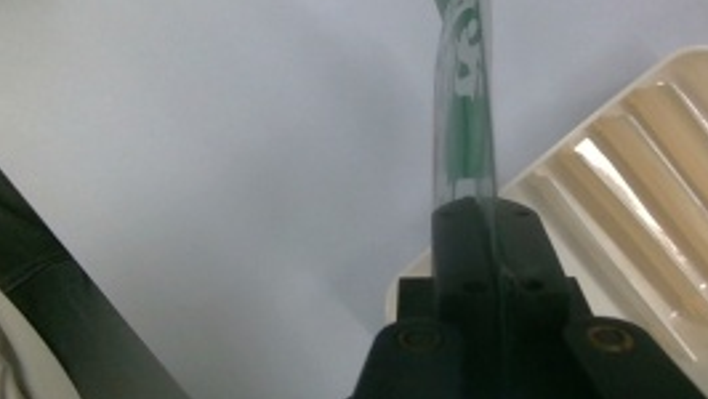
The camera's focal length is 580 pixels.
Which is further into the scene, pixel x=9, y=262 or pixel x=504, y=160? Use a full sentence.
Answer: Between pixel x=9, y=262 and pixel x=504, y=160, the more distant from the lens is pixel x=9, y=262.
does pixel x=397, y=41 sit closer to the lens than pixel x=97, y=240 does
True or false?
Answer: True.
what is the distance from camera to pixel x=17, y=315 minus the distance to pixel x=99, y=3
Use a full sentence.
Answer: With pixel x=99, y=3 set to zero depth, pixel x=17, y=315 sits at 13.6 centimetres.
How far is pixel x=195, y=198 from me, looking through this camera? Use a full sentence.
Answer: The depth of pixel x=195, y=198 is 38.4 centimetres.
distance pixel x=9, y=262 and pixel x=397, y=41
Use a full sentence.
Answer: The actual distance between pixel x=9, y=262 and pixel x=397, y=41 is close to 40.5 centimetres.
